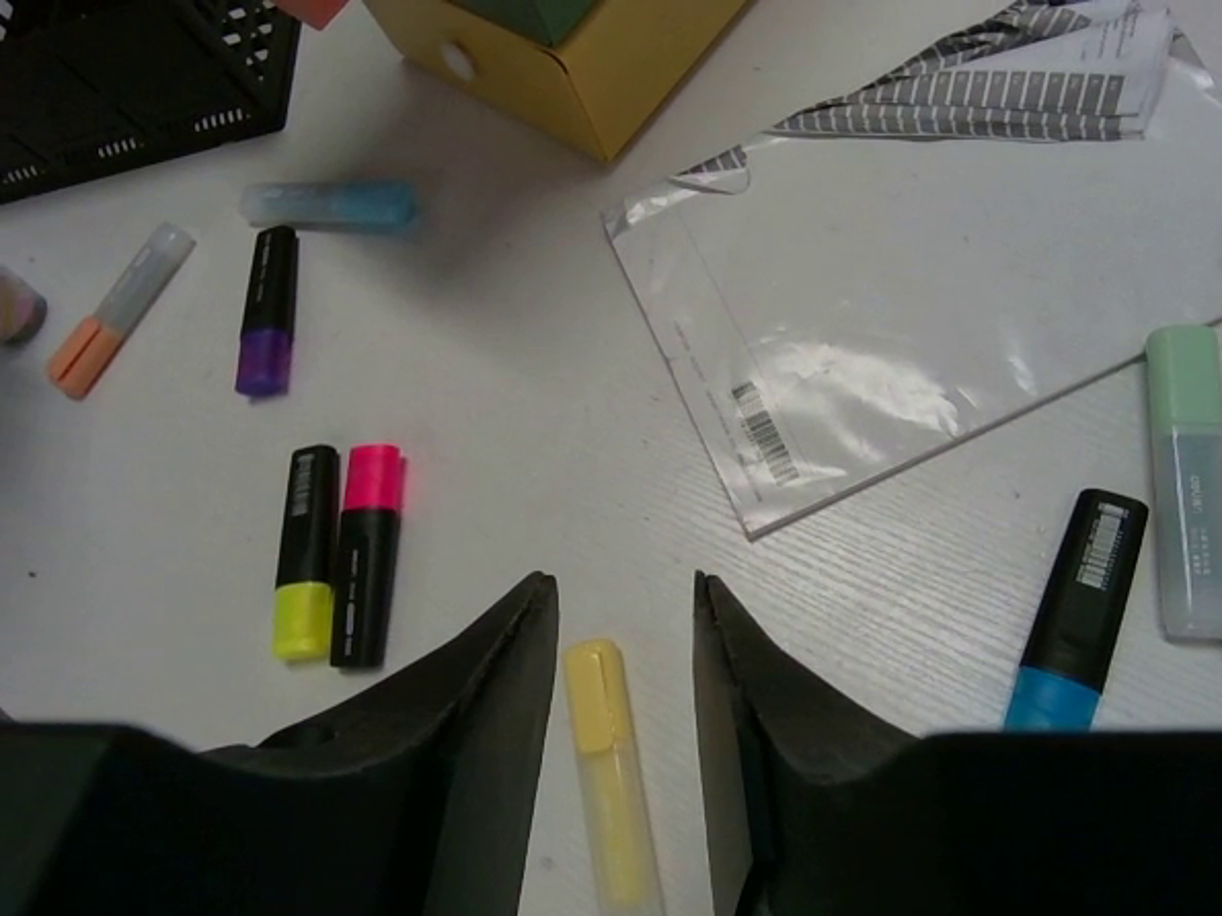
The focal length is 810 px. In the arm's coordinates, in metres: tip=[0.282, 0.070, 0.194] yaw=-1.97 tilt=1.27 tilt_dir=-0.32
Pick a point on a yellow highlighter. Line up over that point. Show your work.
Yellow highlighter: pixel (631, 912)
Going straight down, the gripper lands at: (760, 712)
Offset right in the image ~ -0.049 m
Offset up in the image ~ -0.072 m
Image right, in the arm's axes = (cos(yaw), sin(yaw)) = (cos(-1.97), sin(-1.97)) = (-0.389, -0.921)
Image up, in the arm's axes = (-sin(yaw), cos(yaw)) = (0.921, -0.389)
Move = offset right * image right + offset up * image up = -0.049 * (-0.389, -0.921) + (-0.072) * (0.921, -0.389) = (-0.047, 0.073) m
New position = tip + move = (0.282, 0.070) + (-0.047, 0.073) = (0.235, 0.143) m
Length of the move = sqrt((-0.047)**2 + 0.073**2) = 0.087 m
Already lined up (within 0.02 m)? 0.087 >= 0.02, so no
